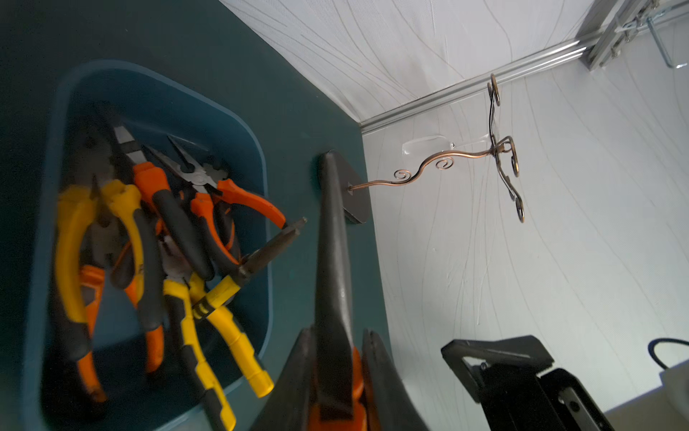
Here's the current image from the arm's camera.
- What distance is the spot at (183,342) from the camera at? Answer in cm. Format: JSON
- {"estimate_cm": 18.4}
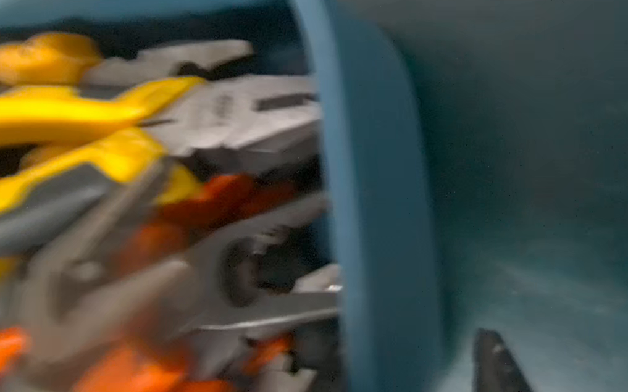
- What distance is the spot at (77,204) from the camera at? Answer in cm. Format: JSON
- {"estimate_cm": 12.1}
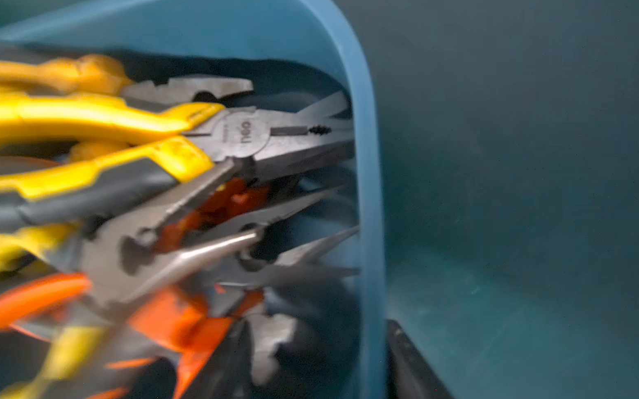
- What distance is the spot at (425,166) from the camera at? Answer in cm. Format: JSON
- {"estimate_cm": 13.3}
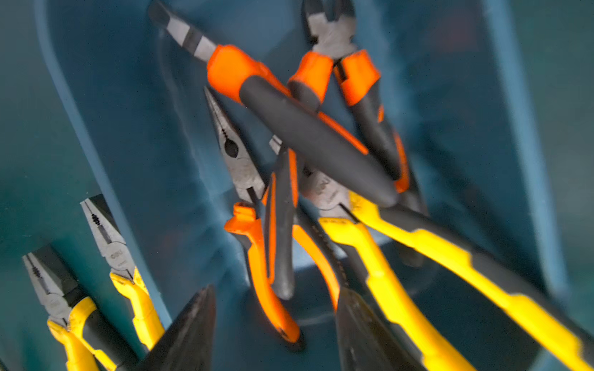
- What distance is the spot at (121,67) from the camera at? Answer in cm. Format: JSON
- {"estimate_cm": 11.9}
